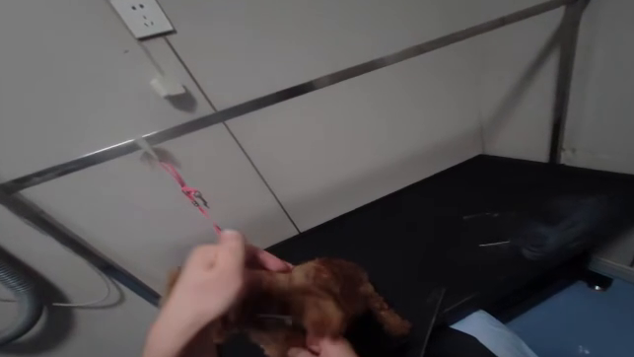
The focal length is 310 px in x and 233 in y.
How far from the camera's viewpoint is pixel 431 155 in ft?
4.136

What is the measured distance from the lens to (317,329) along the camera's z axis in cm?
32.4

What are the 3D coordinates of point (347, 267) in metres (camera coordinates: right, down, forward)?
(0.058, 0.228, 0.569)

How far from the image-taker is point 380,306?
588mm

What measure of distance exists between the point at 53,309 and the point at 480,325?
124.6cm

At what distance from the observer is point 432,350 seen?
50.6 centimetres

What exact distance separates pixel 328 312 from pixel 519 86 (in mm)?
1128

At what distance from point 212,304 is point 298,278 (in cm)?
23.8

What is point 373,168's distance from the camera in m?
1.183

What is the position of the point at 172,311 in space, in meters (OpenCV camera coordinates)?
(-0.115, 0.137, 0.228)

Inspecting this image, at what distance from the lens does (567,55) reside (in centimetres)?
86.9

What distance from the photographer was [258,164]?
3.325 ft

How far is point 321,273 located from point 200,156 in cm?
62.1

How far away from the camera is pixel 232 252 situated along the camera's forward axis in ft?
0.817

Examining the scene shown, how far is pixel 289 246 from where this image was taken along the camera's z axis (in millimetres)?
1162

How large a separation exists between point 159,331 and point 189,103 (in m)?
0.776

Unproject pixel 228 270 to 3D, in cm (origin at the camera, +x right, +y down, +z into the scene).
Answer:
(-7.1, 9.6, 23.8)

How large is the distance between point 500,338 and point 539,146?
0.886 m
